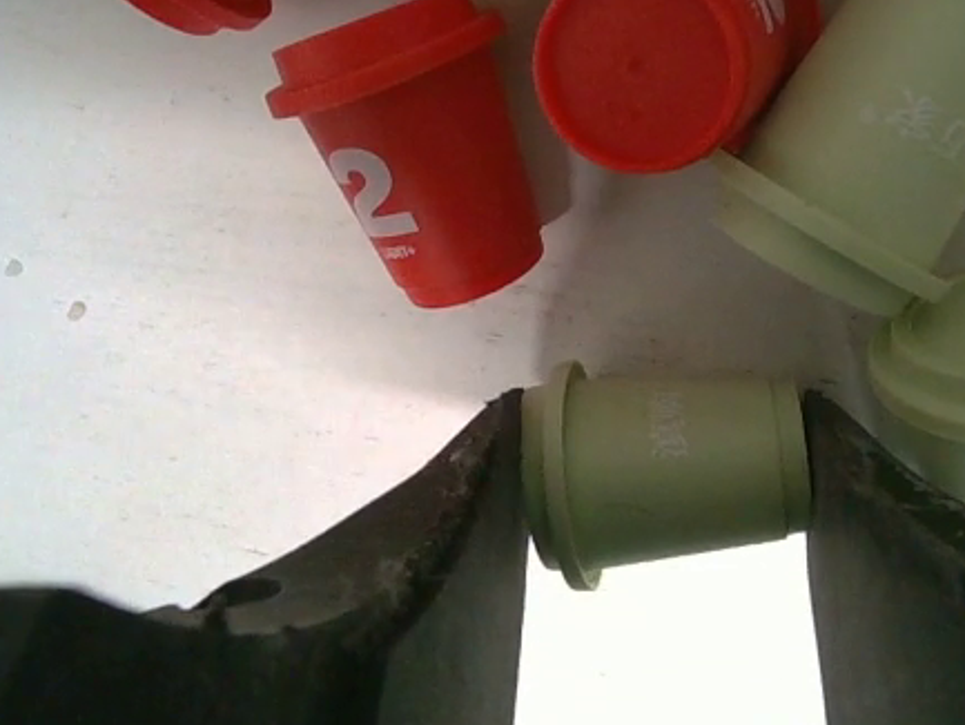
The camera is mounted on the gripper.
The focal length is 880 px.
Operator: Horizontally in the photo, is the path from the pale green tapered plastic capsule @ [642, 469] to the paper cup @ [395, 94] to the right or to the left?
Robot: left
Operator: Would the gripper, opening to 0.063 m, be wide enough for the pale green tapered plastic capsule @ [642, 469]? Yes or no?
Robot: Yes
Operator: To get the pale green tapered plastic capsule @ [642, 469] to the paper cup @ [395, 94], which way does it have to go in the frame: down or up?
Robot: up
